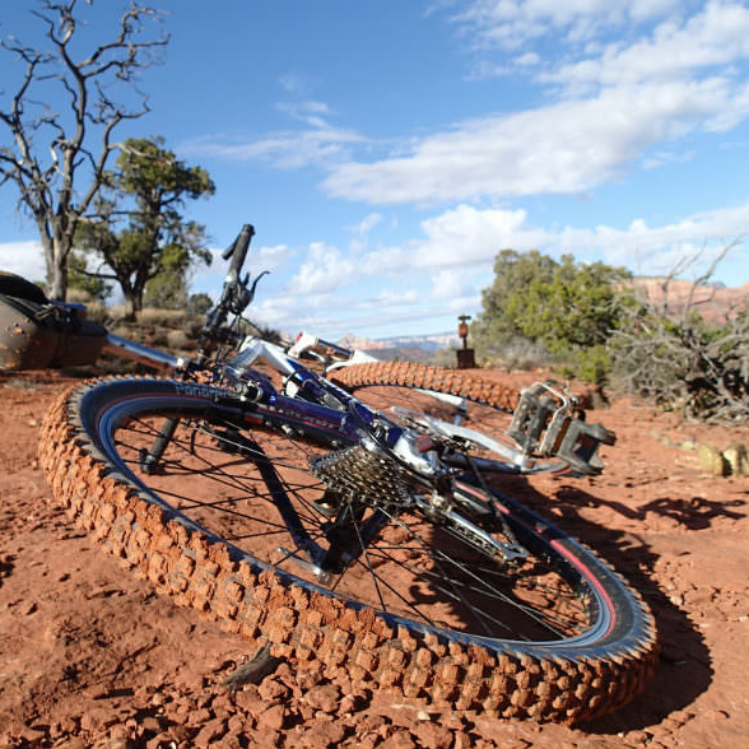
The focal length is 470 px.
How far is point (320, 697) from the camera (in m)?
0.49
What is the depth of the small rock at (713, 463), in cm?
145.7
